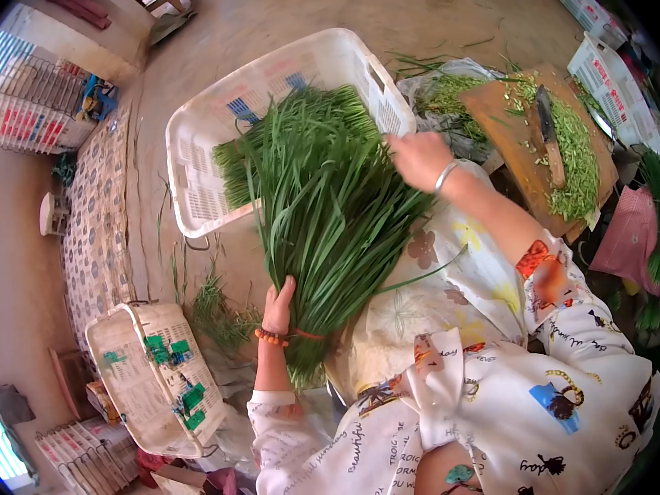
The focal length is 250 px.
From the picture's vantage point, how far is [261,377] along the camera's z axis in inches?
14.05

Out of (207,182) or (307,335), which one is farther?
(207,182)

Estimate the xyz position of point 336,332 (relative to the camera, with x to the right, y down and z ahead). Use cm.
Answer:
(1.2, 15.6, 44.8)

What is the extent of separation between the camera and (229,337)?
99.0 centimetres

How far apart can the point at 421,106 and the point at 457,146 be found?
234 millimetres

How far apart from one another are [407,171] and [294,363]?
0.363m

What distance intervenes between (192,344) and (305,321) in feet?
3.062

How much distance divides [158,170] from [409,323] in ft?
4.802

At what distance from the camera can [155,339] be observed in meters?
0.759

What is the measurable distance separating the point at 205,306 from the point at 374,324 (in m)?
0.910

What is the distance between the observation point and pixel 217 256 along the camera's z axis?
3.383ft

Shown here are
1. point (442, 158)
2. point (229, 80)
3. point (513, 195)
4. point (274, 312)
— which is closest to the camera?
point (442, 158)

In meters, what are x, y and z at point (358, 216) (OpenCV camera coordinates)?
(0.044, -0.046, 0.383)

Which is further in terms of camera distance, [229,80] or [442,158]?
[229,80]

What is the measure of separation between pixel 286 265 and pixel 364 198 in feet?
0.519

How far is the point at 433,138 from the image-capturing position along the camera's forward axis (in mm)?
316

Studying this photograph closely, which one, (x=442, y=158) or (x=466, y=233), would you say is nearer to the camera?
(x=442, y=158)

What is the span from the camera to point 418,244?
42.9 cm

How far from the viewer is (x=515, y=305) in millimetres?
315

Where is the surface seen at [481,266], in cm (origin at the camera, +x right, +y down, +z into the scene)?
(25.4, 3.1, 37.0)

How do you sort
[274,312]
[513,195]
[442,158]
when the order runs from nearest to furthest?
[442,158] < [274,312] < [513,195]

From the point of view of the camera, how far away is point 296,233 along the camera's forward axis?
37.2 centimetres

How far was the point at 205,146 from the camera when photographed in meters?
0.863
